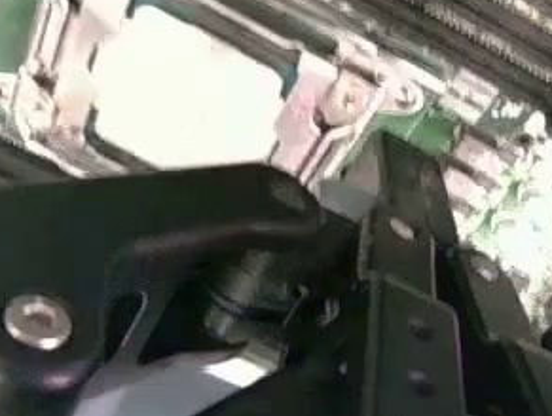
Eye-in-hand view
What's the distance to the point at [528, 143] from the camera position? Tell me briefly.
Answer:
Around 7.4 inches.
Estimate the camera's range to the point at [86, 299]. Tell me briefly.
Answer:
Roughly 3.0 inches.
Which is more close to camera, the point at [63, 21] or the point at [422, 240]? Answer in a sentence.
Answer:
I'd say the point at [422, 240].
Looking at this photo, what's the depth of the point at [386, 206]? Answer in a sentence.
Answer:
It's roughly 5.0 inches from the lens.
